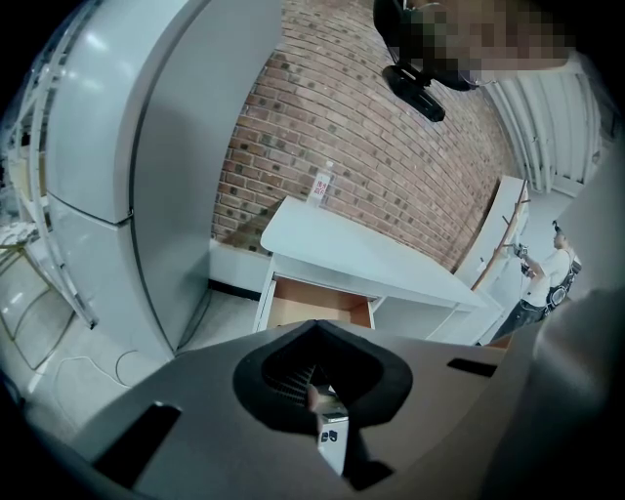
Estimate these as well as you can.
(1) How far is the surface at (x=358, y=300) away from the surface at (x=283, y=134)?
Solution: About 76.2 cm
(2) Which is nearer to us in this shot, the surface at (x=364, y=207) or the surface at (x=369, y=234)?
Solution: The surface at (x=369, y=234)
(3) Which is farther from the spot the photo was taken from, the surface at (x=330, y=206) or the surface at (x=283, y=134)?
Solution: The surface at (x=330, y=206)
